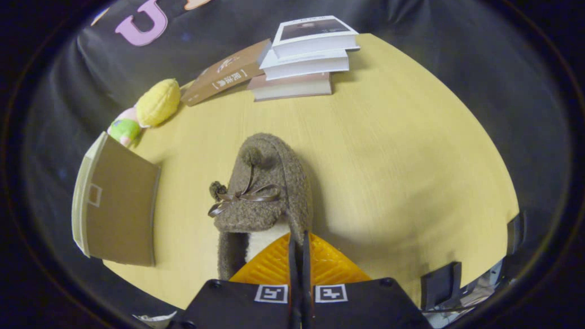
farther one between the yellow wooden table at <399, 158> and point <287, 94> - point <287, 94>
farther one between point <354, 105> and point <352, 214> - point <354, 105>
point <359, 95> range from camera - 30 centimeters
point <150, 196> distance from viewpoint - 32 centimeters
